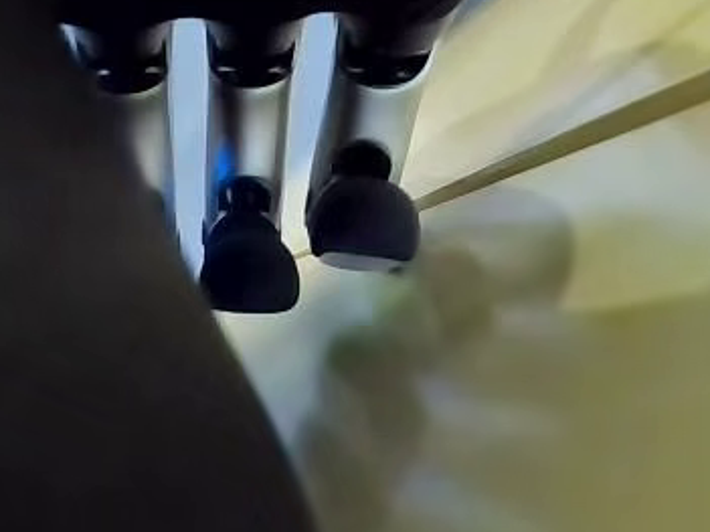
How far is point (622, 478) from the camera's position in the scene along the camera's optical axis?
90 mm

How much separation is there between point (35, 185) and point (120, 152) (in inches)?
0.49

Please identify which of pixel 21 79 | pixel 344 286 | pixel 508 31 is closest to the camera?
pixel 21 79

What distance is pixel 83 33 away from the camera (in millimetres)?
92

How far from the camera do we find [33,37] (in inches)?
2.33

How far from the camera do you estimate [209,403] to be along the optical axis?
0.077 meters

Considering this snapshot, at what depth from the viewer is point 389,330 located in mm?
144

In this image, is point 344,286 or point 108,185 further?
point 344,286

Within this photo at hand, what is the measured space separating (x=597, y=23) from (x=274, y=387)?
145 millimetres

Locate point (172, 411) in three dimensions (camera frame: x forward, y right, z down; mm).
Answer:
(73, -22, 17)

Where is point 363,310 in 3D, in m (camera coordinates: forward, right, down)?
(0.157, 0.002, 0.011)

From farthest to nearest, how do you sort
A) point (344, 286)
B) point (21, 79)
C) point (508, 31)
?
point (508, 31)
point (344, 286)
point (21, 79)

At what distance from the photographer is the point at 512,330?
0.122m

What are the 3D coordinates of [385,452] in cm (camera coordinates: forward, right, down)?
(11.4, 0.5, 3.3)

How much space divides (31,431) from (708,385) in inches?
3.32

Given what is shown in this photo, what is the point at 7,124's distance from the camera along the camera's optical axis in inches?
2.19

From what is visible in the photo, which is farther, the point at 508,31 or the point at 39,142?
the point at 508,31

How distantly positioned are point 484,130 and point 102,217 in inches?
6.20

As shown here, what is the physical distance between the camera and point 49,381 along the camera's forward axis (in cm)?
6.0

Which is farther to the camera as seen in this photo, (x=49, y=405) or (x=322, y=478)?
(x=322, y=478)

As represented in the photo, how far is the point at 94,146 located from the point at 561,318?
0.275 ft

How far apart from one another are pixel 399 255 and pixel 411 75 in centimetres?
3.3

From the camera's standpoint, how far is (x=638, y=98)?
161 mm
